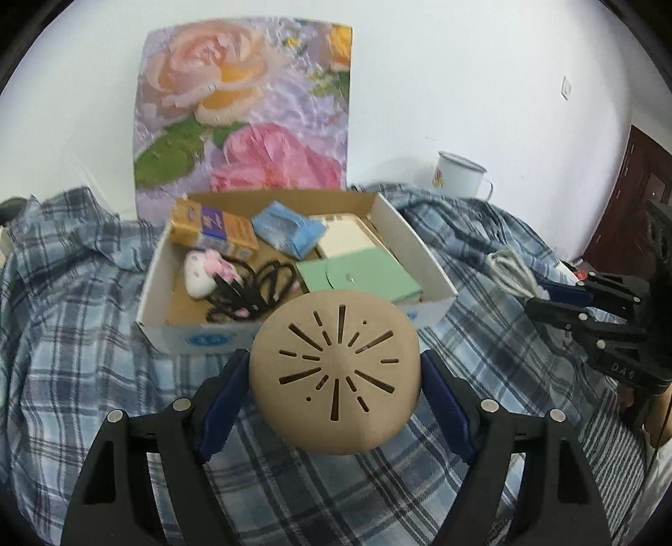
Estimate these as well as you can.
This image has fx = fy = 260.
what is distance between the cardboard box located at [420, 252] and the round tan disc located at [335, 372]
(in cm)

Around 17.6cm.

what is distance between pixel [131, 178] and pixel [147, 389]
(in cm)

Around 35.5cm.

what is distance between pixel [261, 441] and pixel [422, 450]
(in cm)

Around 10.1cm.

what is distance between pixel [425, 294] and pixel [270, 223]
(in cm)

Around 16.7cm.

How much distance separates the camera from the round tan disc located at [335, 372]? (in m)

Around 0.104m.

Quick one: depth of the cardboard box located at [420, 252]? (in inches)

Around 9.6in.

